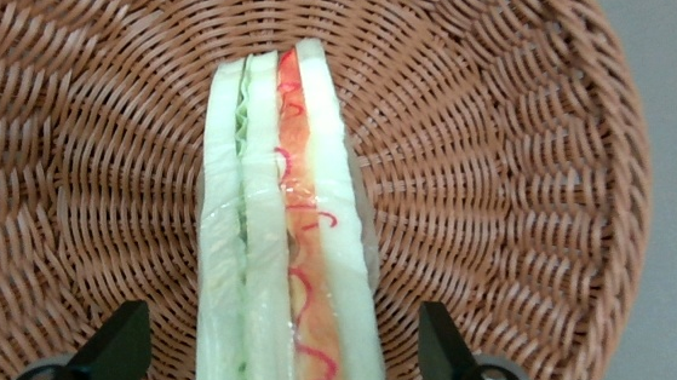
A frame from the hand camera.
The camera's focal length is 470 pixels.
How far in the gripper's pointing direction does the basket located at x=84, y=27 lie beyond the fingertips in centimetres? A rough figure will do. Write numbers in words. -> Six centimetres
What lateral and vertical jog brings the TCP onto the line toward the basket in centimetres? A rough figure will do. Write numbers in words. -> Left nine centimetres, then up ten centimetres
